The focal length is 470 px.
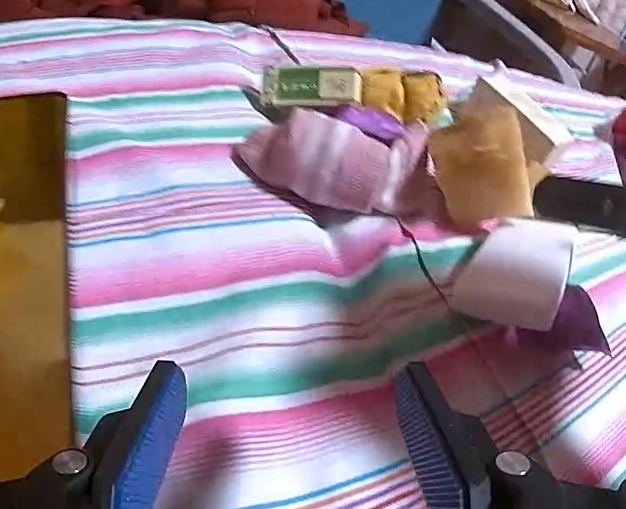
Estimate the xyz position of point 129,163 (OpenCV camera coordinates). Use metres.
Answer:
(-0.110, -0.055, 0.265)

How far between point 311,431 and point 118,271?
0.121 meters

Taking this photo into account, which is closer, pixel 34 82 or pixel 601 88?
pixel 34 82

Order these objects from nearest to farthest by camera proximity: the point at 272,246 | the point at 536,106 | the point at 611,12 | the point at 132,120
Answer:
the point at 272,246 → the point at 132,120 → the point at 536,106 → the point at 611,12

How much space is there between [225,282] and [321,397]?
75 mm

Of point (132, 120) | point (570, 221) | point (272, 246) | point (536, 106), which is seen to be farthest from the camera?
point (536, 106)

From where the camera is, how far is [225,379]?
0.634 feet

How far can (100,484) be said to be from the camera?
0.228ft

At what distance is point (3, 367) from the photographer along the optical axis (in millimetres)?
172

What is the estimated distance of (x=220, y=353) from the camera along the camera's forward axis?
0.664 ft

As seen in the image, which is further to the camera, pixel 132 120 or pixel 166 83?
pixel 166 83

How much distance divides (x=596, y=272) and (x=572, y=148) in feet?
0.686

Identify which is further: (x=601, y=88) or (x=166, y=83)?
(x=601, y=88)

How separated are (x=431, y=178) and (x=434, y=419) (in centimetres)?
21.9

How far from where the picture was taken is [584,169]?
44.7 centimetres

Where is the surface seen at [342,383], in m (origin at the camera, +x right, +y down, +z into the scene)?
(0.014, 0.060, 0.212)

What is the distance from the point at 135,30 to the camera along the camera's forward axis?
379 mm

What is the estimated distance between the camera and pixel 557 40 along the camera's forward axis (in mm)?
941

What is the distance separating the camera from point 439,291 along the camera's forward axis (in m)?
0.263

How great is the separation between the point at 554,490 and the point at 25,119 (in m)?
0.282

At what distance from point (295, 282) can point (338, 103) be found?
146mm

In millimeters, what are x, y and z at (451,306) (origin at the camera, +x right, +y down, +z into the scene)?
(78, 30, 257)

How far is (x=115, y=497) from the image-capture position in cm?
6.8
